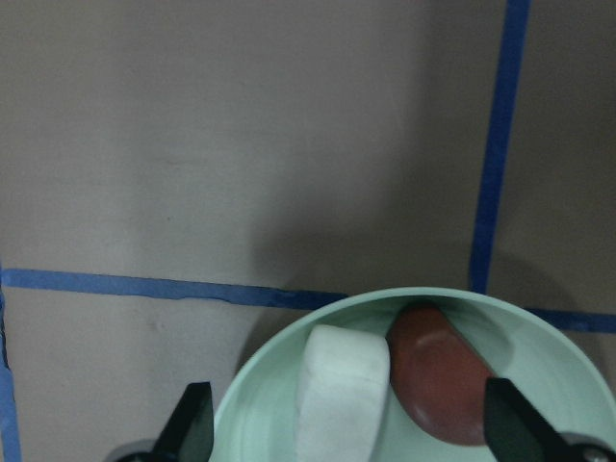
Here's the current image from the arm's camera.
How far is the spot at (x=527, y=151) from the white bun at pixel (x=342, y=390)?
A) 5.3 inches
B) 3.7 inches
A
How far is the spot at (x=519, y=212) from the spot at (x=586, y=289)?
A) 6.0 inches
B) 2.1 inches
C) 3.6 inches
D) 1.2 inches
B
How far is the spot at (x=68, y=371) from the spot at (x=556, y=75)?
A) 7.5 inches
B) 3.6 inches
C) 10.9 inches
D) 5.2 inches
C
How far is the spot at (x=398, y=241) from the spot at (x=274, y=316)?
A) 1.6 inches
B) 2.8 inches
B
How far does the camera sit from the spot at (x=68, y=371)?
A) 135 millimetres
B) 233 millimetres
B
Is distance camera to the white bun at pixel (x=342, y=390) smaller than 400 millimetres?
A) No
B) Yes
B
